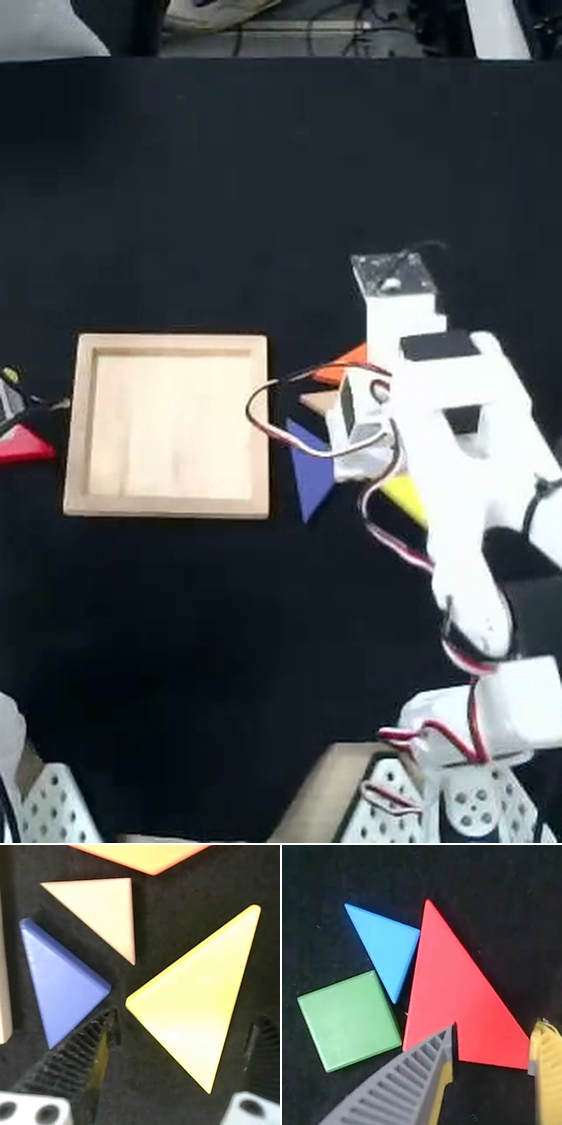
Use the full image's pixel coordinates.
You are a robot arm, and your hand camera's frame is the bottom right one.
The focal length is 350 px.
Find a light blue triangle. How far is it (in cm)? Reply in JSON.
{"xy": [386, 944], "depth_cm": 15.2}
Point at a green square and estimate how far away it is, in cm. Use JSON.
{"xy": [350, 1020], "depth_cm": 15.2}
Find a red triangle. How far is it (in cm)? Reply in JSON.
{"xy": [455, 1002], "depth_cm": 15.4}
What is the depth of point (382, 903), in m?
0.159
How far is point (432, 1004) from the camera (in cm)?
15.4
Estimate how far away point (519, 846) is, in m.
0.162
